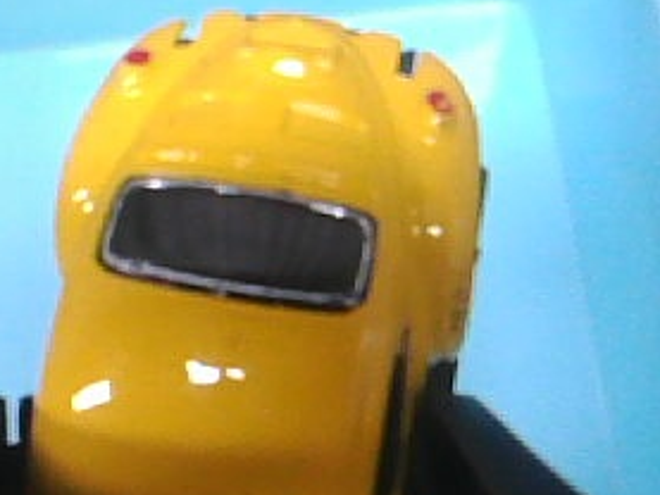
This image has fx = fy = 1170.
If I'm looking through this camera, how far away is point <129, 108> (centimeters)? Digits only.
12.1

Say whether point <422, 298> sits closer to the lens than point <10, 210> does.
yes

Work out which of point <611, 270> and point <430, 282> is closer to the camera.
point <430, 282>

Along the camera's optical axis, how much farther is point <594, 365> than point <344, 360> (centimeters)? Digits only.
20.6

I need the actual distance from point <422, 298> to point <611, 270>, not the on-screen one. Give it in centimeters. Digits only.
18.8

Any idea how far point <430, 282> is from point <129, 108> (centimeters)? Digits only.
3.6

